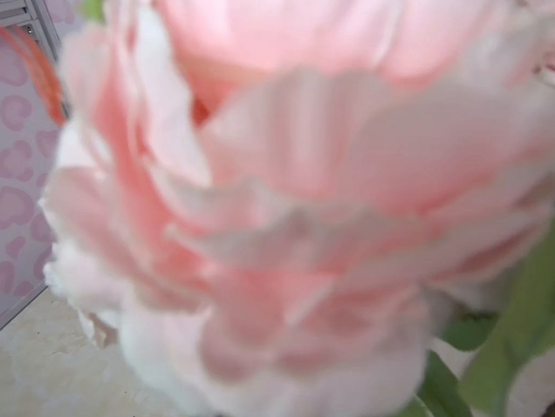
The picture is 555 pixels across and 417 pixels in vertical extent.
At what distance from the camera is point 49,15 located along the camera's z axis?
1.995ft

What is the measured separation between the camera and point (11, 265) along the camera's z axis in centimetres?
64.6

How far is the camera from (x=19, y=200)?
2.116ft

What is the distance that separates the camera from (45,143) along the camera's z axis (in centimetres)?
67.2

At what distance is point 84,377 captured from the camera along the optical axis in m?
0.481

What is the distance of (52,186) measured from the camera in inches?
1.98

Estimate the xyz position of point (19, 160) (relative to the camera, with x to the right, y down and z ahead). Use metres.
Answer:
(-0.468, -0.082, 0.633)

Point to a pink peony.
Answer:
(308, 185)

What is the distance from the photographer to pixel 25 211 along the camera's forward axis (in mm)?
656

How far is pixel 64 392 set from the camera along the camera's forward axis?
0.467 meters
